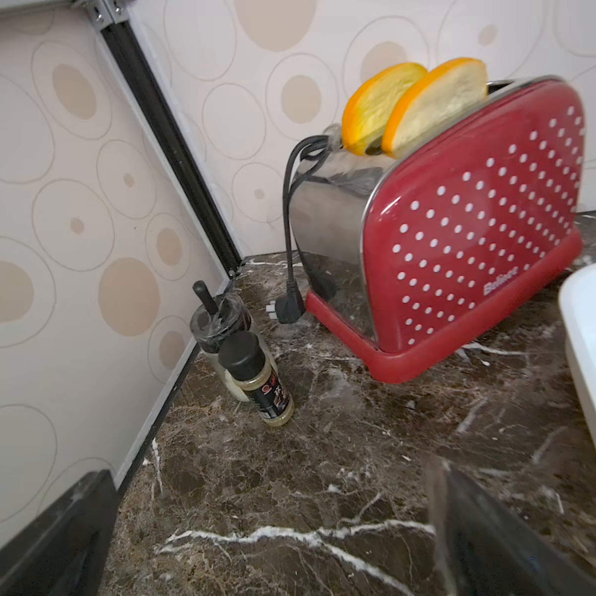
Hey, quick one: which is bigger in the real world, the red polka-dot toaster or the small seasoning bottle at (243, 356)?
red polka-dot toaster
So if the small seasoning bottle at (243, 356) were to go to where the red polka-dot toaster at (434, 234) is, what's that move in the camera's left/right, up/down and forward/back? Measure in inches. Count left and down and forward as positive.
(-6.1, -3.8, -1.4)
